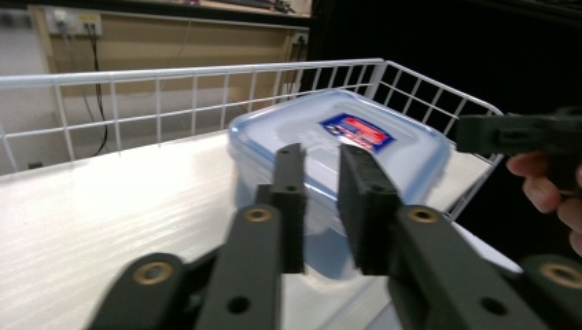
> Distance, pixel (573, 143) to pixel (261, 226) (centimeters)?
18.2
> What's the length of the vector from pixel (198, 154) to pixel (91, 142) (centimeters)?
156.7
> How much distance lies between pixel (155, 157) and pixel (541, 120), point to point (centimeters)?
24.3
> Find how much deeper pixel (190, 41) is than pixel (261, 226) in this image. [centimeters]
130.7
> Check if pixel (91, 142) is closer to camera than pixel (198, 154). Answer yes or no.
No
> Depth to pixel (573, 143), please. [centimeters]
15.8
